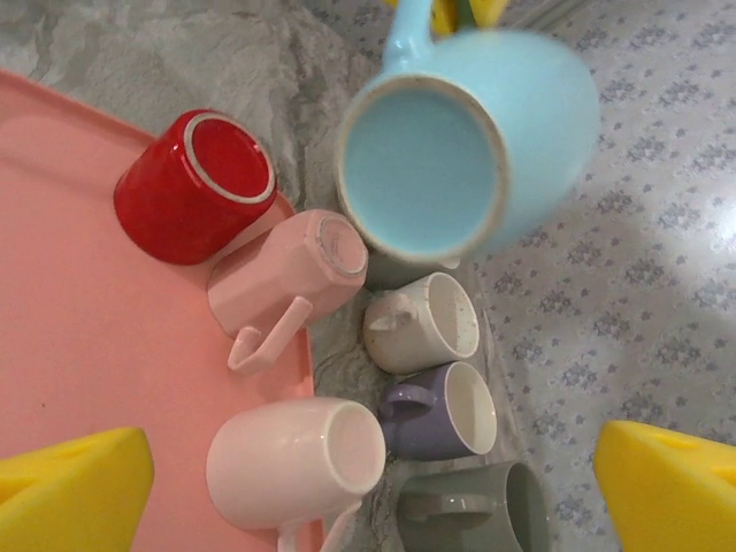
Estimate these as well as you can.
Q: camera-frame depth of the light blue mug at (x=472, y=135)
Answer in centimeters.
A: 12.1 centimeters
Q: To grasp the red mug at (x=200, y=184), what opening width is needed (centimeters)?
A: 7.9 centimeters
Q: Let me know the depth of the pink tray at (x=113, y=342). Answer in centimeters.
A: 28.5 centimeters
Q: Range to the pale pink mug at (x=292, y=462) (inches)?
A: 10.1 inches
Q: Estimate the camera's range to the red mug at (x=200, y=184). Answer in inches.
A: 10.9 inches
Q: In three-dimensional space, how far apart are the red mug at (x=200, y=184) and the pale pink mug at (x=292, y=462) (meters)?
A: 0.176 meters
